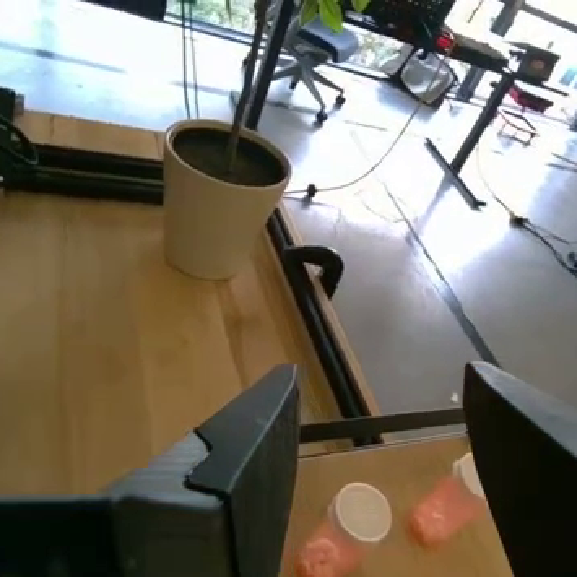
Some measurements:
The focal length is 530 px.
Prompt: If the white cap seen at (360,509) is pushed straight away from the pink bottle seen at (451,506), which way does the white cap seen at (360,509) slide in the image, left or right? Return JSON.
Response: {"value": "left"}

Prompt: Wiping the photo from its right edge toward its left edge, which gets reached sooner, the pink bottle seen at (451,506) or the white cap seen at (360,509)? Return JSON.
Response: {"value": "the pink bottle"}

